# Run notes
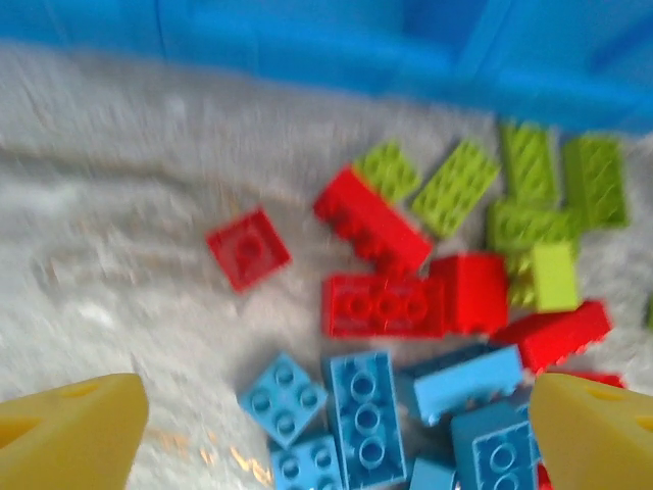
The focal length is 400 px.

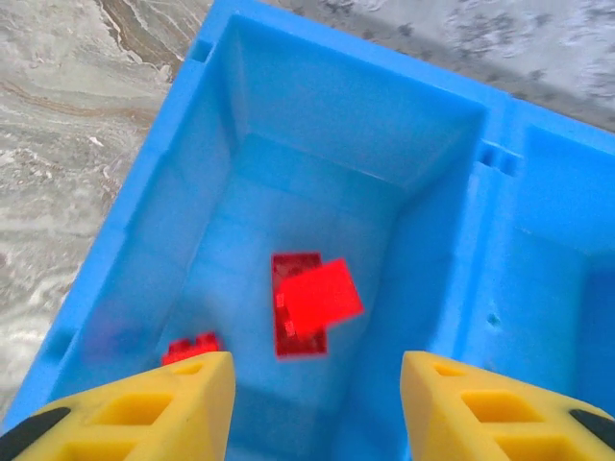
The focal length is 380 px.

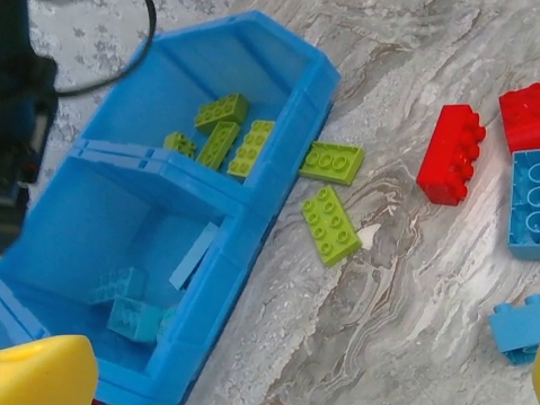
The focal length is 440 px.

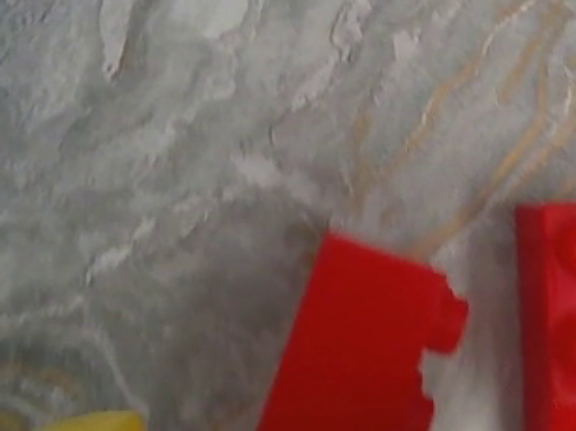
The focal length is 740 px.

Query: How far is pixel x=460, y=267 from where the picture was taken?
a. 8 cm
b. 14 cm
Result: b
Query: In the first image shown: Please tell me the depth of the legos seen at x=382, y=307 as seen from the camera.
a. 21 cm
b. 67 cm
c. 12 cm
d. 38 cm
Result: a
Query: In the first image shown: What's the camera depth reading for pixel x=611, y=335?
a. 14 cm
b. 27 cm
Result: b
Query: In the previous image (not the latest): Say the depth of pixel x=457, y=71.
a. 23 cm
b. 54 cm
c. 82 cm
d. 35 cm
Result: d
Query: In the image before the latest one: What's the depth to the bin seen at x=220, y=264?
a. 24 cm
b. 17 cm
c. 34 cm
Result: c
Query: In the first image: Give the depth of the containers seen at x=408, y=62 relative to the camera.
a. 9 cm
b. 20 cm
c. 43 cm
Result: b
